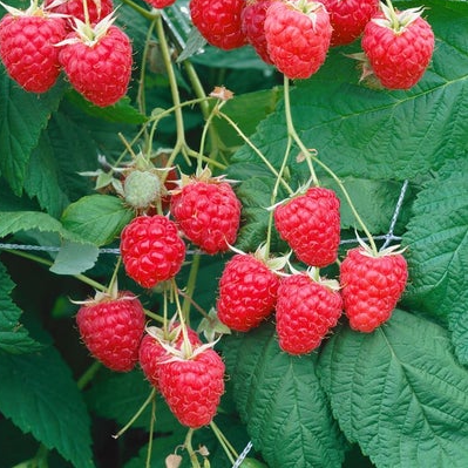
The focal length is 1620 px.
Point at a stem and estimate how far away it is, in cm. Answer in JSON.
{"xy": [294, 133], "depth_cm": 48.2}
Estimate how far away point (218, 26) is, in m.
0.49
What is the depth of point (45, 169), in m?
0.53
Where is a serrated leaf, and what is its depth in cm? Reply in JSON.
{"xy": [13, 112], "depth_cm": 50.4}
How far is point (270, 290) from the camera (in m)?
0.48
